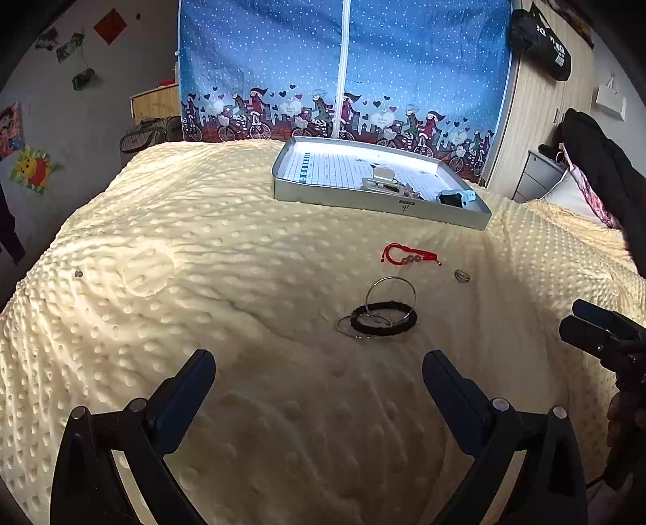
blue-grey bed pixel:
Not in the image
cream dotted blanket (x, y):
(242, 250)
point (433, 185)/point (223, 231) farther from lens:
Point (433, 185)
